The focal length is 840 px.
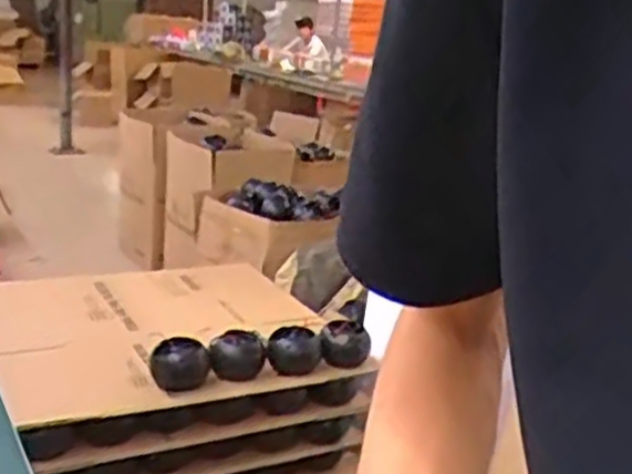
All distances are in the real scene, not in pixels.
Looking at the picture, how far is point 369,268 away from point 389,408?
0.104 m

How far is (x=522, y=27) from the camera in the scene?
0.802ft

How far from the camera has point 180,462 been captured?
1.805 meters

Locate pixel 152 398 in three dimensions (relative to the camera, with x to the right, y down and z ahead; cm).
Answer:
(-33.4, 32.9, 172.8)

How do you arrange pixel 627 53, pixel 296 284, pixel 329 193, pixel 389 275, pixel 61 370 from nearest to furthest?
pixel 627 53
pixel 389 275
pixel 61 370
pixel 296 284
pixel 329 193

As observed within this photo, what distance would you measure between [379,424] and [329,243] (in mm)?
2159

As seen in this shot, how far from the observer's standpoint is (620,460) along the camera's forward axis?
0.231 metres

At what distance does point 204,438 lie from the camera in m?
1.824

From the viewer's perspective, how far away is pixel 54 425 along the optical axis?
1.626 m

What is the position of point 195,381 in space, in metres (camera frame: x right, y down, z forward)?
(-0.252, 0.302, 1.762)

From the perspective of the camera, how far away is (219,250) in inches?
104.59

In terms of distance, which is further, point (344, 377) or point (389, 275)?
point (344, 377)

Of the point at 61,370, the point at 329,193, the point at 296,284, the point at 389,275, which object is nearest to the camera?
the point at 389,275

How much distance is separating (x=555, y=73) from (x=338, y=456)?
6.021 feet

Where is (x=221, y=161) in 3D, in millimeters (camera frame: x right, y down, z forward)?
(-322, -260, 2891)

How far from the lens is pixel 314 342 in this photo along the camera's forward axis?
1.874 meters

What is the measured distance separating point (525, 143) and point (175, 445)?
1651 mm

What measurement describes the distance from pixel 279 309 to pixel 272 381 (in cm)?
59.8

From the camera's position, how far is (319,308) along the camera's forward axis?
2597mm

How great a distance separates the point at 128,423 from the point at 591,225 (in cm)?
157.4

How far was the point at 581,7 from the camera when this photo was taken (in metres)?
0.238

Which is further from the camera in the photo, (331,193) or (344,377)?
(331,193)

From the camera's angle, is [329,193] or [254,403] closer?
[254,403]
